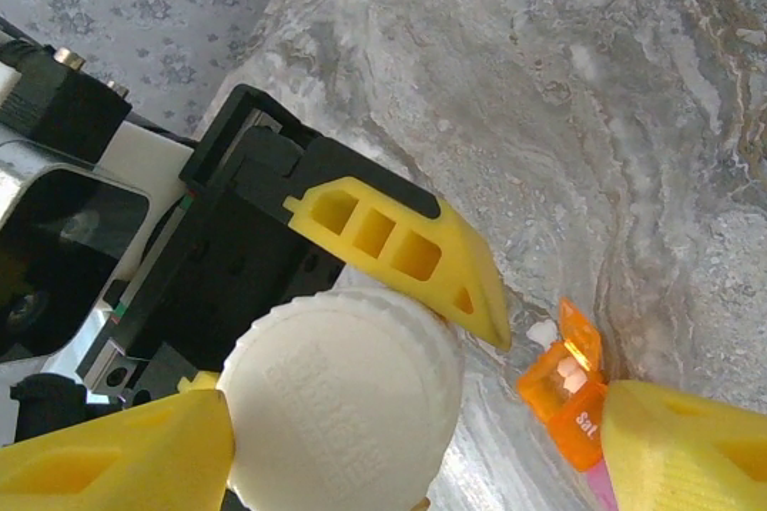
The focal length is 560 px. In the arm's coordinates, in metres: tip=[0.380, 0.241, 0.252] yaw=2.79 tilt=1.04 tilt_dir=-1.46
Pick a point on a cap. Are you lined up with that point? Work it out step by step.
Cap: at (340, 407)
Going straight down, the gripper lands at: (416, 411)
Offset right in the picture ≈ -0.009 m
Offset up in the picture ≈ 0.000 m
Picture right, in the arm's axes = (cos(yaw), sin(yaw)) = (cos(2.79), sin(2.79)) = (-0.939, 0.344)
Picture up, in the arm's axes = (-sin(yaw), cos(yaw)) = (-0.344, -0.939)
Move = offset right × picture right + offset up × picture up = -0.009 × (-0.939, 0.344) + 0.000 × (-0.344, -0.939) = (0.008, -0.003) m
New position = tip + move = (0.380, 0.241) + (0.008, -0.003) = (0.388, 0.238) m
Length of the move = √(0.008² + (-0.003)²) = 0.009 m
Lined up (within 0.02 m)? 0.009 < 0.02, so yes
